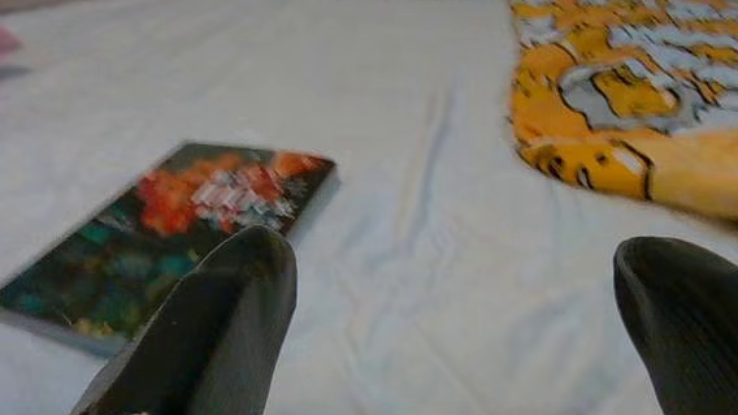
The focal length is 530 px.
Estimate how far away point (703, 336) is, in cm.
7.2
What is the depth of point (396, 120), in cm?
55.0
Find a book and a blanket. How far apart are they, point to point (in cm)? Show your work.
Book: pixel (91, 294), depth ≈ 31.1 cm
Blanket: pixel (673, 96), depth ≈ 60.4 cm
Offset in the image plane ≈ 51.9 cm
Depth offset = 60.4 - 31.1 = 29.3 cm
Total distance = √(offset in the image plane² + depth offset²) = √(51.9² + 29.3²) = 59.6 cm
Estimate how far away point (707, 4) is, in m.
1.092
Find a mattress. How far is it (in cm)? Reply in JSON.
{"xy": [460, 376], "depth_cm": 28.4}
